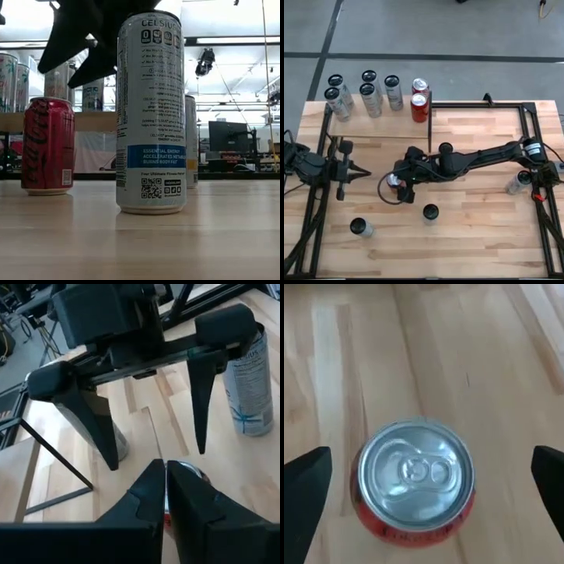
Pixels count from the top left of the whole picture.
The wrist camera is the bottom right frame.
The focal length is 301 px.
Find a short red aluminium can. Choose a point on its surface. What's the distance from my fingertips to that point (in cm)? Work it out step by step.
Where the fingertips would meet: pixel (439, 461), depth ≈ 10.9 cm
Short red aluminium can: pixel (416, 480), depth ≈ 13.7 cm
Forward = object depth − fingertip depth = 13.7 − 10.9 = 2.8 cm
Right of the fingertips ≈ -0.8 cm
Down from the fingertips ≈ 1.4 cm
Straight-line distance = √(forward² + right² + down²) = √(2.8² + (-0.8)² + 1.4²) = 3.2 cm
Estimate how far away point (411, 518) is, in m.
0.130
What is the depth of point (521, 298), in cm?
37.2
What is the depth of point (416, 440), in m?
0.147
